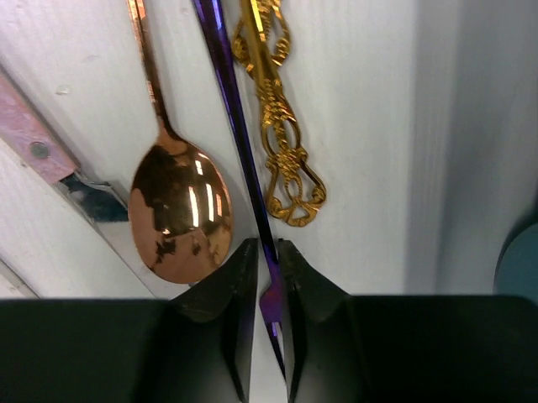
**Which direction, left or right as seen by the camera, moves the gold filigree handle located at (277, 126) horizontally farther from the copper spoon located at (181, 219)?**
Right

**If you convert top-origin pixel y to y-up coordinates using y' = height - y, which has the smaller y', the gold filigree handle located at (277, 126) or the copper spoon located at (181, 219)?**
The copper spoon

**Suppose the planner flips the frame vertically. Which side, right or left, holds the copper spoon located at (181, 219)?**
Left

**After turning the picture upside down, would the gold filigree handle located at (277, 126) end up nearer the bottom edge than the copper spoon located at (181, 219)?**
Yes

